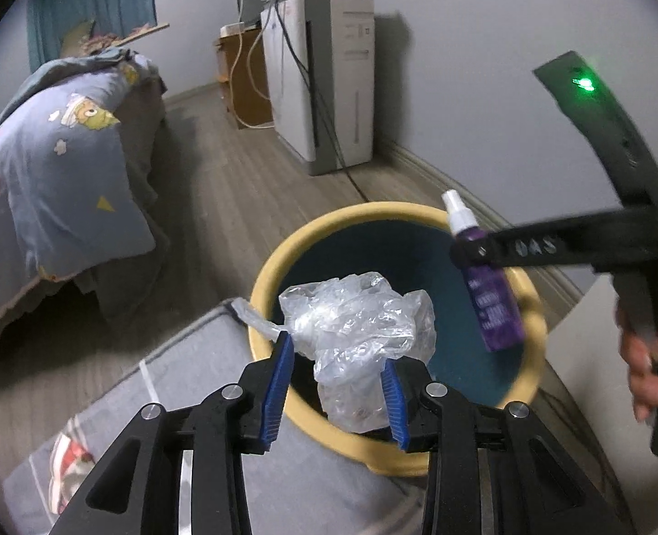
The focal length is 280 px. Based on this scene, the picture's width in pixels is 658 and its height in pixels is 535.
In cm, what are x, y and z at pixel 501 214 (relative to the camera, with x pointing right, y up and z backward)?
(41.4, 12.8, -57.4)

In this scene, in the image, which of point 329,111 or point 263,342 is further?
point 329,111

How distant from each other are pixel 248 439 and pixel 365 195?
0.77 m

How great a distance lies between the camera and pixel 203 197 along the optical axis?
826 millimetres

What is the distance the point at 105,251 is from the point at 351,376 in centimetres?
50.6

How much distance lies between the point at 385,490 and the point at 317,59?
83.5 cm

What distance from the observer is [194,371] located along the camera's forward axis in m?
0.22

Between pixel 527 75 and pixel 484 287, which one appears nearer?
pixel 484 287

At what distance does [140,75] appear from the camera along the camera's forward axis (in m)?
0.69

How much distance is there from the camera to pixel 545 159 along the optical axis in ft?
1.32

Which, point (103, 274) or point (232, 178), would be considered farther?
point (232, 178)

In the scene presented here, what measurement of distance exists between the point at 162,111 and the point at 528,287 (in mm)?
2074

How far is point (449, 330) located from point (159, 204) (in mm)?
939

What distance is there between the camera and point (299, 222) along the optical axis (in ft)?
2.33

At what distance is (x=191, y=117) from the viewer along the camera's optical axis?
5.082ft

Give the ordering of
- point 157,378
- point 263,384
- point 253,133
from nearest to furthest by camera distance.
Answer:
point 263,384 → point 157,378 → point 253,133

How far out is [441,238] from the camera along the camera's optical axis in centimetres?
29.7

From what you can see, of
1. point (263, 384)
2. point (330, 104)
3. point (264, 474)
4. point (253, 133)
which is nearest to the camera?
point (263, 384)

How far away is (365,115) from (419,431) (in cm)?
88.7

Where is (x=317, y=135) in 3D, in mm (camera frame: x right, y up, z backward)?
(-37, 388, -761)

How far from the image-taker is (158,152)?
1.17 m

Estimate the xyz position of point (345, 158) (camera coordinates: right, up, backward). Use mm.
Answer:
(53, 352, -858)

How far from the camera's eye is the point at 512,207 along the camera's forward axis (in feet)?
1.75
